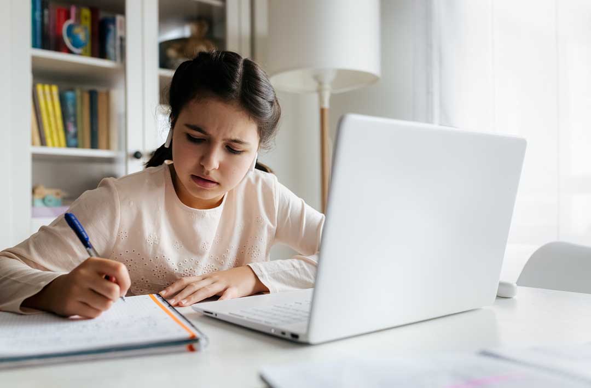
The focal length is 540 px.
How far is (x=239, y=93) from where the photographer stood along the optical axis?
3.55ft

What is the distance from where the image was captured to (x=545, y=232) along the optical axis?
1.86m

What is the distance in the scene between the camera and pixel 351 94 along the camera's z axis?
274cm

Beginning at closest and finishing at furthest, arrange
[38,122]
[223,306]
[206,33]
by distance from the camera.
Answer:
[223,306] → [38,122] → [206,33]

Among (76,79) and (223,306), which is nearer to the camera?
(223,306)

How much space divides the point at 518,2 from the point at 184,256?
157cm

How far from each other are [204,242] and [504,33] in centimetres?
148

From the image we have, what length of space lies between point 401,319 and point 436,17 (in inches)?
73.2

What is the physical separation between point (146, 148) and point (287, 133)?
76cm

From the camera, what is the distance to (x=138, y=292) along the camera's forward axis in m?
1.10

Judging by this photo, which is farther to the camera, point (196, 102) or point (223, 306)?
point (196, 102)

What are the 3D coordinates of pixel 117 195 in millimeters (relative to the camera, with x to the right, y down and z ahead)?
(-349, 4, 1062)

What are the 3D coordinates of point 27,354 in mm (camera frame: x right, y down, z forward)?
(-234, 141, 472)

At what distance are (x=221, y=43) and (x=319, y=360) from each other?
232 centimetres

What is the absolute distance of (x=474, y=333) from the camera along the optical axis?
2.04 feet

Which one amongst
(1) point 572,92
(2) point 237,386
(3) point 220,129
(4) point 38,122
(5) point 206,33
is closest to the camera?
(2) point 237,386

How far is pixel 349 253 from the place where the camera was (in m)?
0.54

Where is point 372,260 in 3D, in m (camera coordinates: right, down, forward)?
(0.08, 0.07, 0.56)

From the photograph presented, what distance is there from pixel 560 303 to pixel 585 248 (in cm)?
34

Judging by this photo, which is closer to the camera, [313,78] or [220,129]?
[220,129]

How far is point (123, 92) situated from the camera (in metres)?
2.32

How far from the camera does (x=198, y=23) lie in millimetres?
2570

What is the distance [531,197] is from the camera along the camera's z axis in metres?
1.91
